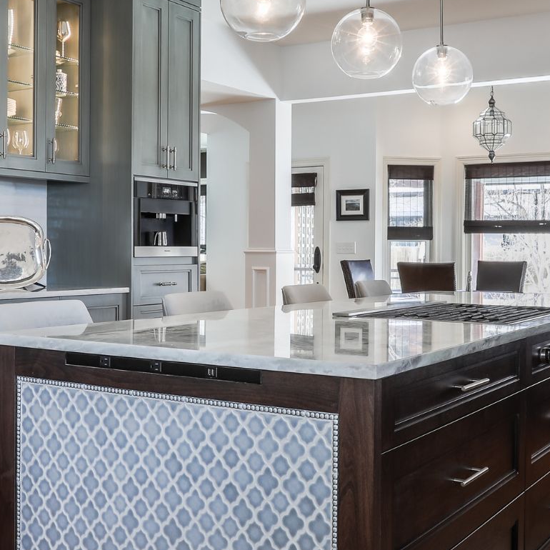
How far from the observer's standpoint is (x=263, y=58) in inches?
256

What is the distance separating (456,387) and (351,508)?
0.45m

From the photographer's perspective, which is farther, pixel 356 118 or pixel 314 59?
pixel 356 118

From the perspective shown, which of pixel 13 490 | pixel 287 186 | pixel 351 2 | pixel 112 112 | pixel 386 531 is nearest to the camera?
pixel 386 531

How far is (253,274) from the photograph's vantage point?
265 inches

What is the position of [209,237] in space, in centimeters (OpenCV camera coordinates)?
(-77, -44, 953)

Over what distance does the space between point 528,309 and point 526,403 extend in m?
0.66

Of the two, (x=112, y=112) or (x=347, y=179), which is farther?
(x=347, y=179)

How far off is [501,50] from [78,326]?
4.48 meters

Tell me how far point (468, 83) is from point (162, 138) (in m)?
2.01

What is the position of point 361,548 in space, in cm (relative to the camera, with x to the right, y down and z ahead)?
(17, 53, 157)

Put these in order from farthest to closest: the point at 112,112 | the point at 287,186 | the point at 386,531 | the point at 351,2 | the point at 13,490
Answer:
the point at 287,186 → the point at 351,2 → the point at 112,112 → the point at 13,490 → the point at 386,531

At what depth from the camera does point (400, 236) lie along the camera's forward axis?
28.2ft

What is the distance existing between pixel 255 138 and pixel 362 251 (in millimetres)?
2195

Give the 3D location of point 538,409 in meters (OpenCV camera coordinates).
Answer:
(0.80, 0.41, 2.42)

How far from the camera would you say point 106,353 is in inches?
75.3

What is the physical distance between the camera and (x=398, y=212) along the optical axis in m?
8.60

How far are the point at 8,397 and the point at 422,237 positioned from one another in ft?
22.8

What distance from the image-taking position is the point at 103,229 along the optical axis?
15.3 ft

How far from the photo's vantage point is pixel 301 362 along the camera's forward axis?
5.35 feet

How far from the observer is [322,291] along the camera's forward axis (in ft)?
12.2

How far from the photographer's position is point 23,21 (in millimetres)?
4259

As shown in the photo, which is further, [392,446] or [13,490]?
[13,490]
